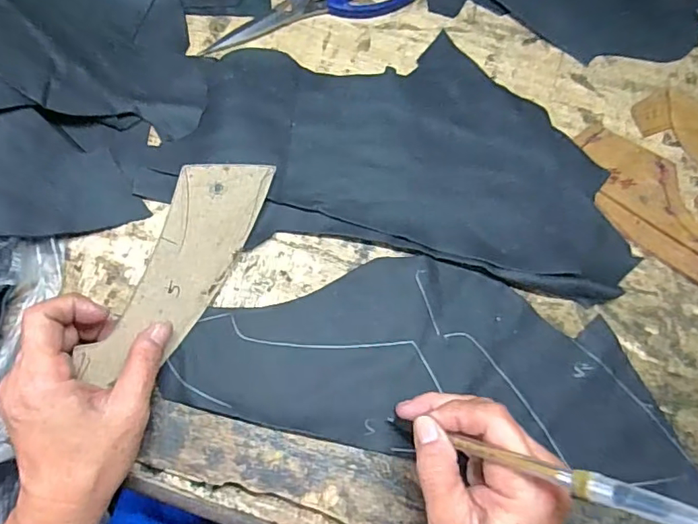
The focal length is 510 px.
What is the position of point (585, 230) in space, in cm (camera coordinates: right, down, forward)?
(15.9, -2.2, 36.5)

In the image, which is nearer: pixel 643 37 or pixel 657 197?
pixel 657 197

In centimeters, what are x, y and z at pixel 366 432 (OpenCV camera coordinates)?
(0.9, 10.1, 31.1)

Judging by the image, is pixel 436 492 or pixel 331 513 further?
pixel 331 513

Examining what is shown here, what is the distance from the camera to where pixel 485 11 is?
1.417 ft

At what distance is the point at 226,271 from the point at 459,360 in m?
0.16

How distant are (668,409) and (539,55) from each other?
0.27 meters

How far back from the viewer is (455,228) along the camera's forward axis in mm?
351

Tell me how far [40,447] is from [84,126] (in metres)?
0.21

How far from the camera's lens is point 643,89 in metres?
0.42

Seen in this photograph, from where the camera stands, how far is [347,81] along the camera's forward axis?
389 millimetres

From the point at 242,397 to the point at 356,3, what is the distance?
0.32 m

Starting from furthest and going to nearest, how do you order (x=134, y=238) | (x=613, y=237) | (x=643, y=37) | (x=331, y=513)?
(x=643, y=37) > (x=613, y=237) > (x=134, y=238) > (x=331, y=513)

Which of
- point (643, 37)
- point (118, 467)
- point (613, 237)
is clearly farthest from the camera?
point (643, 37)

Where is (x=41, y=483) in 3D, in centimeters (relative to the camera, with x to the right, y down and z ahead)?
(-15.0, 10.8, 24.0)

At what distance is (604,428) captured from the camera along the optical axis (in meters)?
0.33

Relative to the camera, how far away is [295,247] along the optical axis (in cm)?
34.7

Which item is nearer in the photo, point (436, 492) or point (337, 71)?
point (436, 492)

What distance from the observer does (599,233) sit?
1.212ft

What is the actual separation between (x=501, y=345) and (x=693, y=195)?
0.625 ft

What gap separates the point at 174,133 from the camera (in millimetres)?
358

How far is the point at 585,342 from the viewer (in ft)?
1.14

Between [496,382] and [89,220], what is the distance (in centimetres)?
28.1
